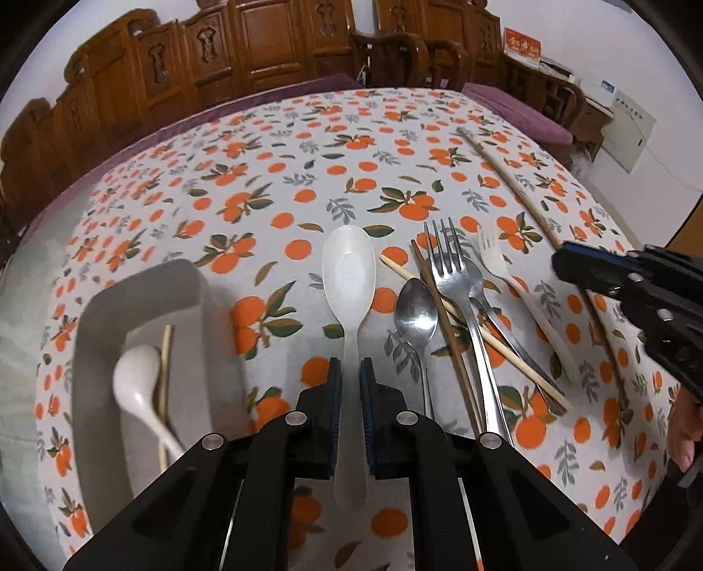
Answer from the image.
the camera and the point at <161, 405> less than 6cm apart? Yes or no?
no
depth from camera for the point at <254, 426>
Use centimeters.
14.6cm
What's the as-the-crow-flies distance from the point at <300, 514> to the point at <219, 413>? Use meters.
0.078m
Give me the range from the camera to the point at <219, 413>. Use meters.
0.110m
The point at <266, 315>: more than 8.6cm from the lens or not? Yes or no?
yes
